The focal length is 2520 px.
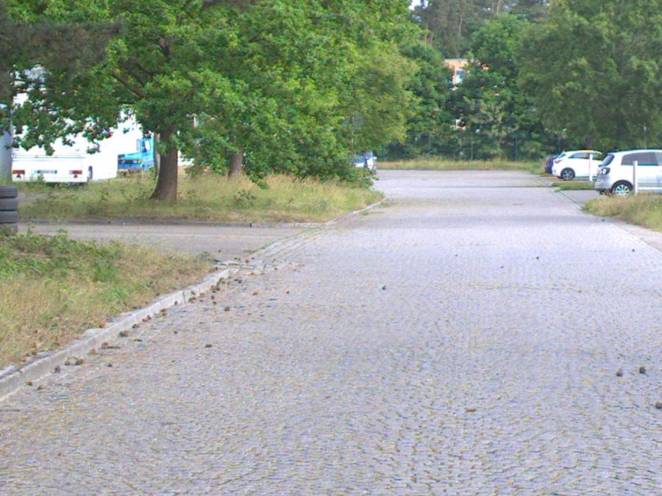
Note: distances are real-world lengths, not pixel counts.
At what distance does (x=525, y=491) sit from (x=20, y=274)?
13.6 m

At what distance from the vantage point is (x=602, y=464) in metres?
12.8

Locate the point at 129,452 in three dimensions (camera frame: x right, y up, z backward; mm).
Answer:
(-1076, -1083, -13511)

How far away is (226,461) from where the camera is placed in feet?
42.3

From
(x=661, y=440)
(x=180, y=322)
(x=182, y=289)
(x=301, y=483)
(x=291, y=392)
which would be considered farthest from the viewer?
(x=182, y=289)

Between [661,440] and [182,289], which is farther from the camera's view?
[182,289]

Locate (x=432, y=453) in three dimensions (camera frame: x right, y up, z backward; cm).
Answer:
(53, -107, -1316)

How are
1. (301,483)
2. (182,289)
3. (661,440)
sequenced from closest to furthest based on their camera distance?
(301,483) → (661,440) → (182,289)

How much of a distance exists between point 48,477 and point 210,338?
9344 mm

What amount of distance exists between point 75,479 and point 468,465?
1957 millimetres

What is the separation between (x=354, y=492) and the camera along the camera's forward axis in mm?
11718

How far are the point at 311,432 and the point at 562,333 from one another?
7.44m

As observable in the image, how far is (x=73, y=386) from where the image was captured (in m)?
17.7

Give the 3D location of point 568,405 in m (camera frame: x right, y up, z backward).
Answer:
(1.49, -0.98, -15.79)

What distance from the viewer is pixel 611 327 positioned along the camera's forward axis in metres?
22.3

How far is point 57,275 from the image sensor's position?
84.4 feet

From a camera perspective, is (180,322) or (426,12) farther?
(426,12)

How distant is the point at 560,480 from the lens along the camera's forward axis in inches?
477

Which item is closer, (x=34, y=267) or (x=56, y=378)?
(x=56, y=378)

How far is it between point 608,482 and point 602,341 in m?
8.73

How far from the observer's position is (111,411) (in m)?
15.8

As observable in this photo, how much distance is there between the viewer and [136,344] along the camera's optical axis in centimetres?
2121

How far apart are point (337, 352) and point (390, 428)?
17.7 ft
